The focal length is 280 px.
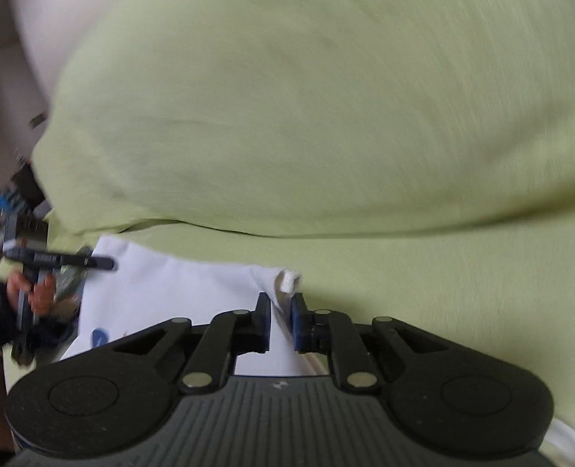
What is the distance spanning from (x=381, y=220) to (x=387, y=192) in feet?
0.13

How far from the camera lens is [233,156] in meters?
0.34

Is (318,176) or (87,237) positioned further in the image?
(87,237)

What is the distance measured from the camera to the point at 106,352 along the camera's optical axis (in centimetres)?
5.9

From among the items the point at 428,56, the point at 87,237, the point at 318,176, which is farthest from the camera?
the point at 87,237

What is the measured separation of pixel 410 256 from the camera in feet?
0.89

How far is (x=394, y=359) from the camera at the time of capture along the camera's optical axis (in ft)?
0.22

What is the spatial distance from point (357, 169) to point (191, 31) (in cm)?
24.3

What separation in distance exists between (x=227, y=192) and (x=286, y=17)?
241 mm

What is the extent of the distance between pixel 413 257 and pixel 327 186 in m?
0.12

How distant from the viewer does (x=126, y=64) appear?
0.32 m

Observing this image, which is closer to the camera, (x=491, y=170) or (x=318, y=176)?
(x=491, y=170)

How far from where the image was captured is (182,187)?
1.396ft

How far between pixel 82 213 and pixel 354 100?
0.89m

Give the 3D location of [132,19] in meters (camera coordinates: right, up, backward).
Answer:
(-0.216, 0.303, -0.268)

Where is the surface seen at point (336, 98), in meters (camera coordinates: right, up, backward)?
(0.045, 0.121, -0.234)

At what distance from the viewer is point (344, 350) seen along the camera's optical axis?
72 mm

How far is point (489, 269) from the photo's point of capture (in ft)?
0.71

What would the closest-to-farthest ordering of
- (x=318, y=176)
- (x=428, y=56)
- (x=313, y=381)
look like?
1. (x=313, y=381)
2. (x=428, y=56)
3. (x=318, y=176)

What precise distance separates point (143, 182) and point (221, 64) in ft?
0.99

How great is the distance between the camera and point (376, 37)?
18.2 cm

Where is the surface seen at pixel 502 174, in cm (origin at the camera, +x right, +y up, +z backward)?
(19.6, 5.3, -19.9)

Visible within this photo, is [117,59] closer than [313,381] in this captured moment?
No
